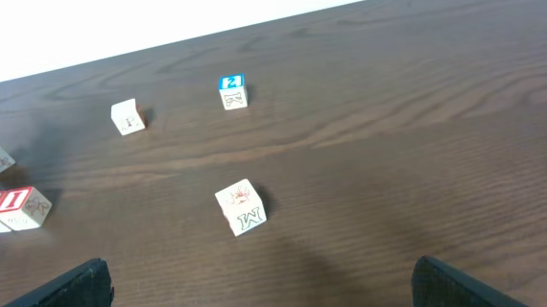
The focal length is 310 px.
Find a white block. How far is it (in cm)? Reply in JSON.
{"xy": [127, 117], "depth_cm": 37.6}
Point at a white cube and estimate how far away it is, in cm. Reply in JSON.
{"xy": [22, 209], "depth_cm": 29.1}
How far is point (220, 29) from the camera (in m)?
0.570
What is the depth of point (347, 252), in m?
0.237
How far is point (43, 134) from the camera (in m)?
0.423
